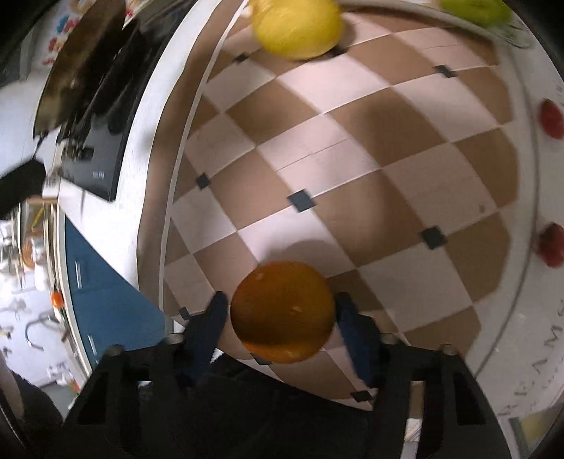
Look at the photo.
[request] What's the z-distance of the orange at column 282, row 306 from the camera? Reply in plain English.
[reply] Roughly 3.6 inches from the viewpoint.
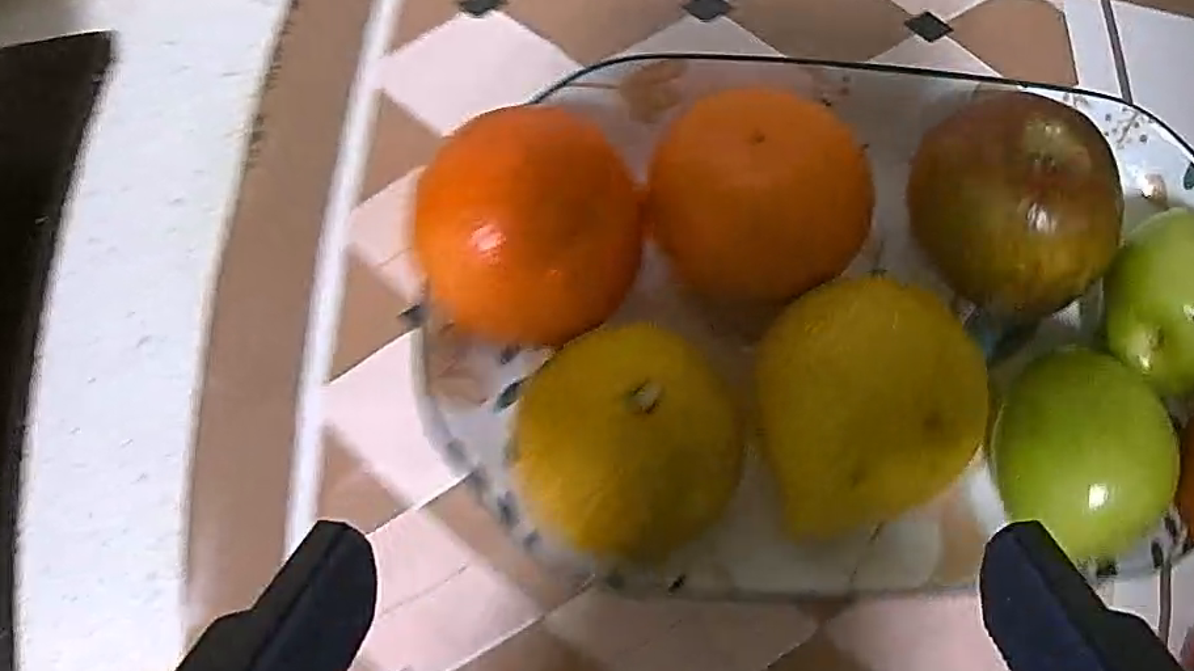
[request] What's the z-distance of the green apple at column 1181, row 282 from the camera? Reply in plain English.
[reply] Roughly 7.5 inches from the viewpoint.
